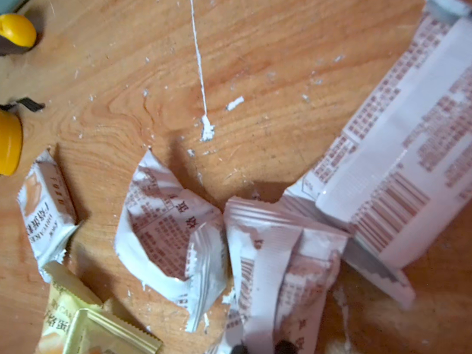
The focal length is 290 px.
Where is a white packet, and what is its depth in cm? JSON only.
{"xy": [169, 245], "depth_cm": 11.7}
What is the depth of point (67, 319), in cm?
18.1
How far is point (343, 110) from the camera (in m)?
0.109
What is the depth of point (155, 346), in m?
0.157
